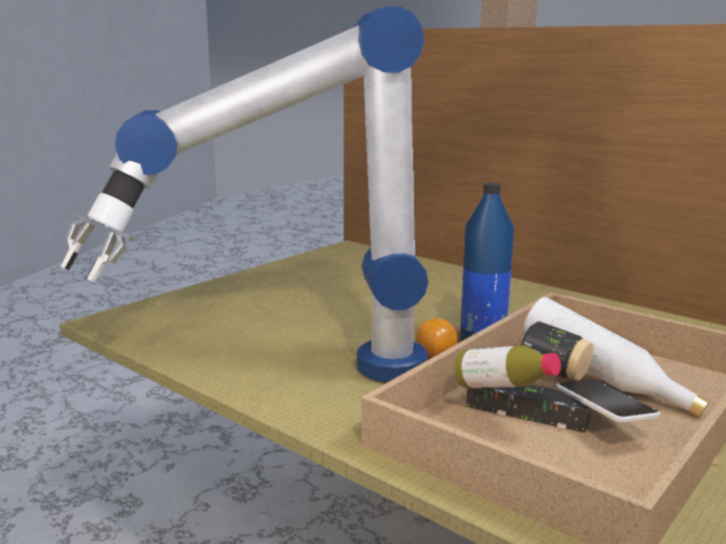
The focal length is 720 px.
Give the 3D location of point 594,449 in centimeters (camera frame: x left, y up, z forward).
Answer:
(-32.8, -25.2, 102.9)

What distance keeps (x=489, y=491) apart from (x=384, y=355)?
0.374 meters

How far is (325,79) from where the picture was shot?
1.107m

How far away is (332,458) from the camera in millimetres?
1015

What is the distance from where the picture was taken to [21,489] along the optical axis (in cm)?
215.3

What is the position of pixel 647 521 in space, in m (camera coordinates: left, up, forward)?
(-0.306, -0.269, 0.783)

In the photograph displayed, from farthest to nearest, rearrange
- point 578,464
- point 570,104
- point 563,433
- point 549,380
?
point 570,104, point 549,380, point 563,433, point 578,464

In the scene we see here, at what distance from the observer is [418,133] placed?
6.180 feet

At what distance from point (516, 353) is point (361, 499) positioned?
1242mm

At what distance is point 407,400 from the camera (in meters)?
1.096

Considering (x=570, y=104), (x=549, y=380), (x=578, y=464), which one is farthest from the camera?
(x=570, y=104)

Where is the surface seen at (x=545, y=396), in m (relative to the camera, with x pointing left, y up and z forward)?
(-0.276, -0.189, 1.099)

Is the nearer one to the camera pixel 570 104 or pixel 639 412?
pixel 639 412

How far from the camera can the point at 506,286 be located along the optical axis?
1.319 m

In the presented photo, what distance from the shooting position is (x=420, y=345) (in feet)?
4.235

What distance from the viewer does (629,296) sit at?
1617 mm

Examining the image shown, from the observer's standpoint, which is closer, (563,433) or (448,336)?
(563,433)

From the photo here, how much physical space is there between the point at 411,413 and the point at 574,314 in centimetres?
40.2

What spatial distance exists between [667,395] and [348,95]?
1222mm

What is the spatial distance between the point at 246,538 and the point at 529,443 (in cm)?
116.7

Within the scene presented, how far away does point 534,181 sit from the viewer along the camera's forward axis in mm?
1703

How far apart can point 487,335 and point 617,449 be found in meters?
0.306

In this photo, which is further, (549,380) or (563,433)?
(549,380)
